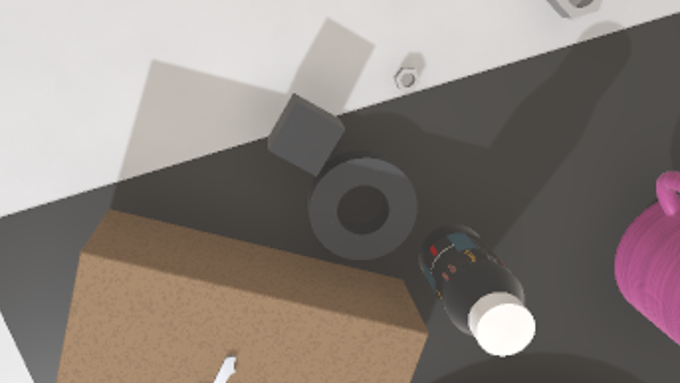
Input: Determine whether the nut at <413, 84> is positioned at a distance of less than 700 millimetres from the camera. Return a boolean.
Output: True
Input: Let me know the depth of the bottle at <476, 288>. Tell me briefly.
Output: Close to 357 millimetres.
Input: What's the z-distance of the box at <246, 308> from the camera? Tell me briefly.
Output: Estimated at 353 millimetres.
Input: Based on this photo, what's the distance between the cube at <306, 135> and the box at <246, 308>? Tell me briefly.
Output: My estimate is 103 millimetres.
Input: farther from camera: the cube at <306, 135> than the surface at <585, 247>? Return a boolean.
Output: False
